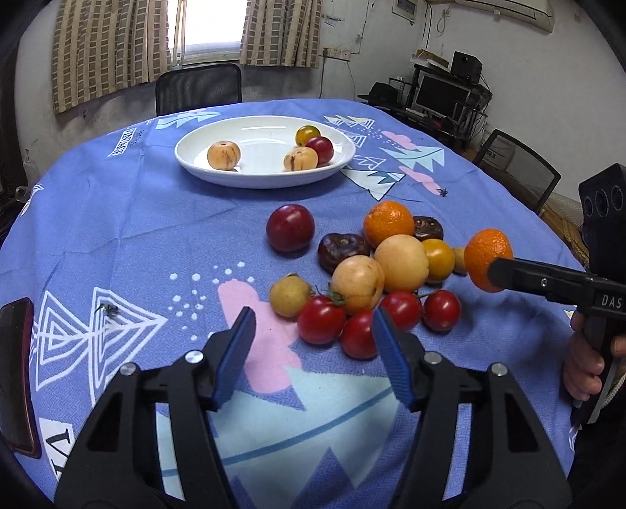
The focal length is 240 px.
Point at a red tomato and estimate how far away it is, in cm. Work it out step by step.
Position in the image: (321, 325)
Edges: (301, 311), (340, 332)
Apparent span = √((340 - 301)² + (332 - 311)²) = 44 px
Actual span ≈ 2.6 cm
Distance = focal length × actual span / apparent span = 240 × 2.6 / 44 = 14.2 cm
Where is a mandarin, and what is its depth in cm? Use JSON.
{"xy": [487, 259], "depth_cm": 12.6}
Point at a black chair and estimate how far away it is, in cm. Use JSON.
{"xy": [198, 88], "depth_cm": 85.4}
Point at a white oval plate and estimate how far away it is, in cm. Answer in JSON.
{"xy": [219, 172], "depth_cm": 21.9}
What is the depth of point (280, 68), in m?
1.150
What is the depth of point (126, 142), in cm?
35.8
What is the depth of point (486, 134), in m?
1.153
